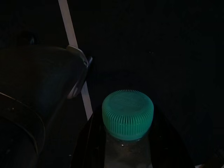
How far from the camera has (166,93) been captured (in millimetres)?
602

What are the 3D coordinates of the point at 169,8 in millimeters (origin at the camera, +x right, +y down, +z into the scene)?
(222, -286, 540)

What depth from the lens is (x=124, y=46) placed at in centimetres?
55.7

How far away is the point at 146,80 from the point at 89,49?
0.864ft

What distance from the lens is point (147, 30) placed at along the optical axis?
552 millimetres

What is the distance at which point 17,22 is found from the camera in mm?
523

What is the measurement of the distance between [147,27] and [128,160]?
0.556m

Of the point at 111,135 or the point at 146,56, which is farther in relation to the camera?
the point at 146,56

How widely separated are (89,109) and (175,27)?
47.9cm

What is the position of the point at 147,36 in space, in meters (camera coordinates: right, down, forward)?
(0.142, -0.181, 0.556)

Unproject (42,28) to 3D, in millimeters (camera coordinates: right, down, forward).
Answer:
(-262, -206, 533)

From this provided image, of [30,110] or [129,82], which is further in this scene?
[129,82]

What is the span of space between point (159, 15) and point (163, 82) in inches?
10.43

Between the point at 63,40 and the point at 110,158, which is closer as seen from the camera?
the point at 110,158

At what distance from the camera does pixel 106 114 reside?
0.229 ft

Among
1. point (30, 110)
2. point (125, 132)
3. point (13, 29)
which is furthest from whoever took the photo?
point (13, 29)

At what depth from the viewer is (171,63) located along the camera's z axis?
58.2 cm

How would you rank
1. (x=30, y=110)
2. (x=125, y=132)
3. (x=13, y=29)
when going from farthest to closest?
(x=13, y=29) → (x=30, y=110) → (x=125, y=132)

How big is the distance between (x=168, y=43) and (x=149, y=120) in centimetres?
56.3

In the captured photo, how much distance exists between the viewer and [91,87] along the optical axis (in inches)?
22.70

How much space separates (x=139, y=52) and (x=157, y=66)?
0.318ft

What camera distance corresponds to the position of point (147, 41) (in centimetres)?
55.8

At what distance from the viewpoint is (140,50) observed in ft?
1.844
